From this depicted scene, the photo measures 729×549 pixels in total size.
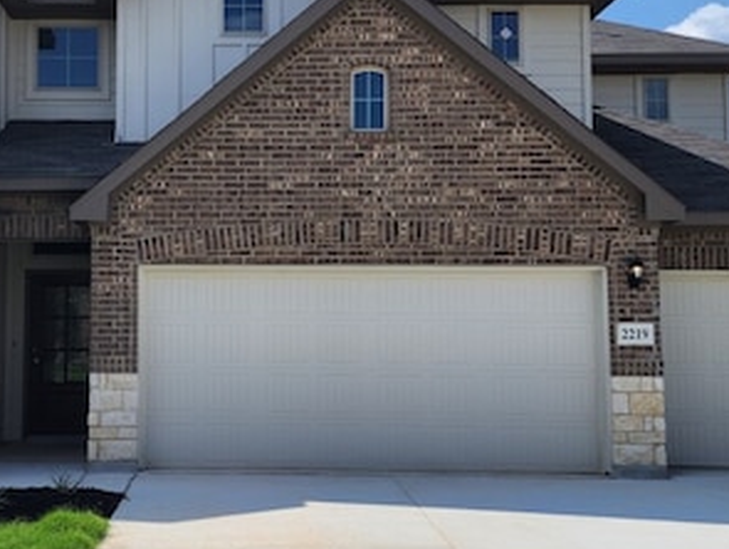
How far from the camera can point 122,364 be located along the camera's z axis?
37.5ft

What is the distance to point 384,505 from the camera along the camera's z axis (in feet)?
32.9

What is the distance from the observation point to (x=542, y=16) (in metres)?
15.0

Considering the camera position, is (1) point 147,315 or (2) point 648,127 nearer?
(1) point 147,315

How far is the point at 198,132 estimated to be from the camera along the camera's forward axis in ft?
37.7

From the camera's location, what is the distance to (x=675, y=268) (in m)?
12.8

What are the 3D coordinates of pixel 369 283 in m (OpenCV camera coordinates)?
(0.04, 0.10, 12.04)

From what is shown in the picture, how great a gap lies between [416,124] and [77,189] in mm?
4063

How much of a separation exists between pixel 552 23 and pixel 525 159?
12.8ft

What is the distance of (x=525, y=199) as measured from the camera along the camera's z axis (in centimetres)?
1202

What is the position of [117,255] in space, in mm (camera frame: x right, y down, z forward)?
(-2864, -215, 11421)

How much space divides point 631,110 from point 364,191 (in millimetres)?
8585

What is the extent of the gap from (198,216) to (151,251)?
677mm

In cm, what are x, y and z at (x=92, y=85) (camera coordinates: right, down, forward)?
(-406, -283, 1460)

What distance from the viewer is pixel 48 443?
44.6ft

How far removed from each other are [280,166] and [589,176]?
3.59 meters

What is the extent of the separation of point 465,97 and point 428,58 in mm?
632

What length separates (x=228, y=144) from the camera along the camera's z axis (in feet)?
38.0

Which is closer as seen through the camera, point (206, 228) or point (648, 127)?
point (206, 228)

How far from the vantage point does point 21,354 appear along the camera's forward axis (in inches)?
548
